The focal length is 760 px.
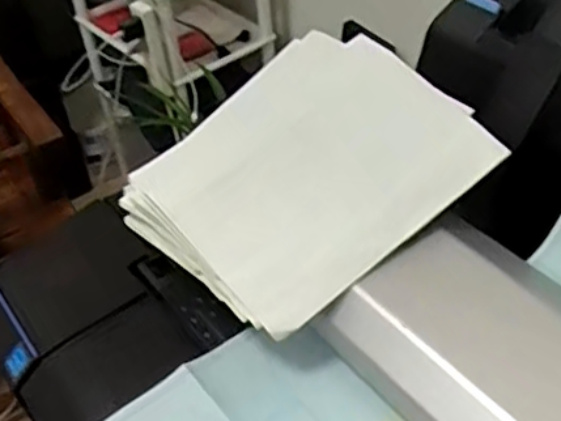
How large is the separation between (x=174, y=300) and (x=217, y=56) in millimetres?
817

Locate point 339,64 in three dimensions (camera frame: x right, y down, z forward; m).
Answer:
(0.064, -0.158, 0.824)

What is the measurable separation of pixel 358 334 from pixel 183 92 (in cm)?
91.8

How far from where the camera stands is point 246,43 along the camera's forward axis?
1610 mm

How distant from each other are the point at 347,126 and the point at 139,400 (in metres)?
0.348

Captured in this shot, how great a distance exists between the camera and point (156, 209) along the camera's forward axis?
781 mm

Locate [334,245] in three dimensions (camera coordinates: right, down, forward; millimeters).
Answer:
(51, 33, 725)

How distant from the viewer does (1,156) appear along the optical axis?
1.351 meters

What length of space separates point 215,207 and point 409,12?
1140mm

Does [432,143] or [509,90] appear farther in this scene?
[509,90]

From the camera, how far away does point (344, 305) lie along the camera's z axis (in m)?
0.711

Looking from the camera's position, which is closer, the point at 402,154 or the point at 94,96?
the point at 402,154

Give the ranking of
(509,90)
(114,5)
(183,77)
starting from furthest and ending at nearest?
(114,5) > (183,77) > (509,90)

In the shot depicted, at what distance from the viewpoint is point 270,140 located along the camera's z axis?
794 millimetres

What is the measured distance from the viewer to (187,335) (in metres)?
0.804

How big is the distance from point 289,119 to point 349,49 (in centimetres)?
10.9

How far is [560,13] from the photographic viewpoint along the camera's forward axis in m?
0.803

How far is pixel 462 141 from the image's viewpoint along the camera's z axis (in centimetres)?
75.6

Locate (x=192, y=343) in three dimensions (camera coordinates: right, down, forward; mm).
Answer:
(-93, 140, 799)

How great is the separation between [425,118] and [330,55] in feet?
0.441

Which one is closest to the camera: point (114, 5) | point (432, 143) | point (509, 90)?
point (432, 143)

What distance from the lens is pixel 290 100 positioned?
815 millimetres

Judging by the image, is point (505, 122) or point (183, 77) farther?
point (183, 77)
